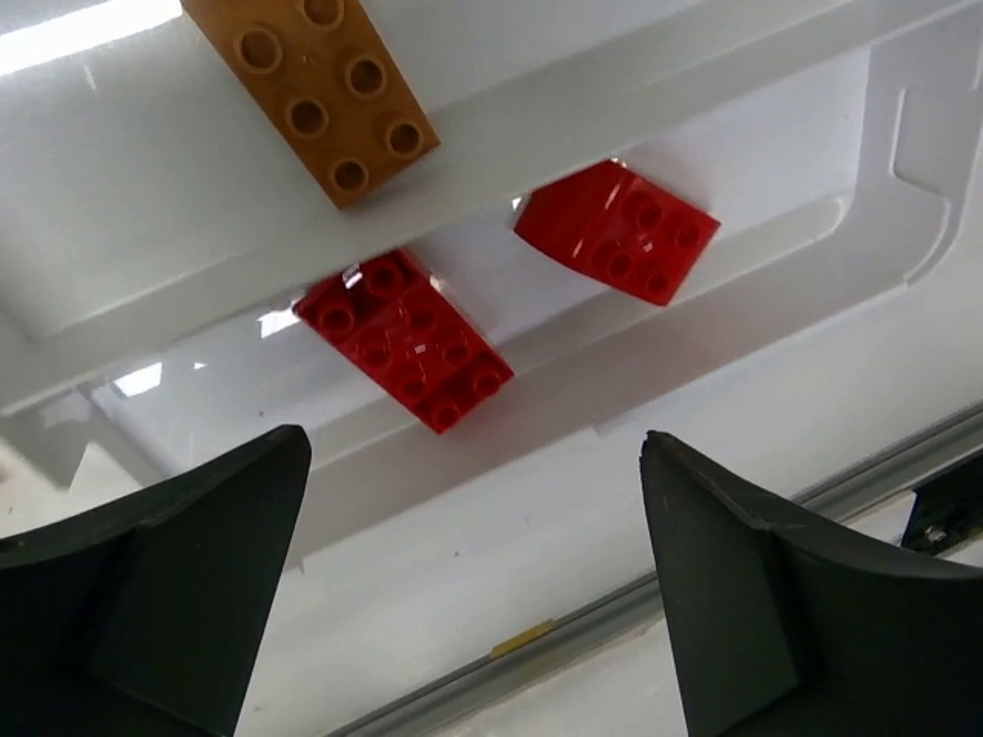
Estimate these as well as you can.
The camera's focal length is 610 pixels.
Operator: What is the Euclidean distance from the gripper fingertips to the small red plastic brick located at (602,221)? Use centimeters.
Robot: 7.4
